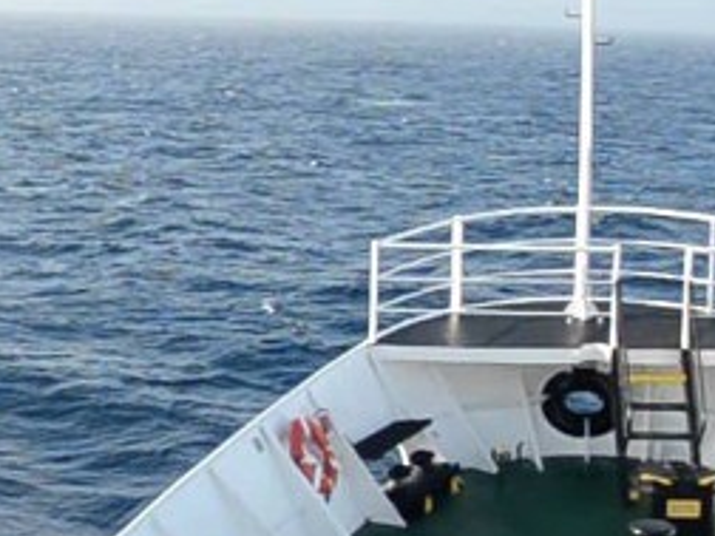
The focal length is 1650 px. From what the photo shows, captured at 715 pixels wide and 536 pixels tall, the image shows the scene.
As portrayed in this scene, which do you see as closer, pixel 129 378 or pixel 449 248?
pixel 449 248

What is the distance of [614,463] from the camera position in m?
16.4

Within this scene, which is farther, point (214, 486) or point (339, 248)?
point (339, 248)

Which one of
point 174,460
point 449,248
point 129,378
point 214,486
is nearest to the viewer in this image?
point 214,486

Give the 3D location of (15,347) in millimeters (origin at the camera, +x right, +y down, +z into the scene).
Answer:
(-7409, 1721, 35855)

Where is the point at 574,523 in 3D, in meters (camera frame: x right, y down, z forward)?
(1.94, 2.28, 14.76)

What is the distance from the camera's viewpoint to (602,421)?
53.7 ft

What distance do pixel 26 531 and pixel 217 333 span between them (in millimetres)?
14533

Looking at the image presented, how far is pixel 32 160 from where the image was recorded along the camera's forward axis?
252 feet

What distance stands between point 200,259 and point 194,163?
28.3 meters

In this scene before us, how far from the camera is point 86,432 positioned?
2904 centimetres

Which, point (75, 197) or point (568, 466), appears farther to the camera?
point (75, 197)

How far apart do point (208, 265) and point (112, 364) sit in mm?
13350

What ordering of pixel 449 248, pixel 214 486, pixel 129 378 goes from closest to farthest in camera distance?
1. pixel 214 486
2. pixel 449 248
3. pixel 129 378

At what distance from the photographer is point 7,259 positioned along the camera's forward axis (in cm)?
4766

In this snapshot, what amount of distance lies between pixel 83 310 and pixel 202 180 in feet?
96.9

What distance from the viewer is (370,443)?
15.1 metres

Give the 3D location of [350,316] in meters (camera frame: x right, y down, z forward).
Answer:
(-0.17, 1.17, 40.21)

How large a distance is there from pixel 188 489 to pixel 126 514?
41.0ft

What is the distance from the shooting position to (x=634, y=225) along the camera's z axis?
5674 centimetres

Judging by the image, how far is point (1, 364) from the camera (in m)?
34.1

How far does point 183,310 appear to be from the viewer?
40.6m

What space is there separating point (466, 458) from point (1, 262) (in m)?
32.9
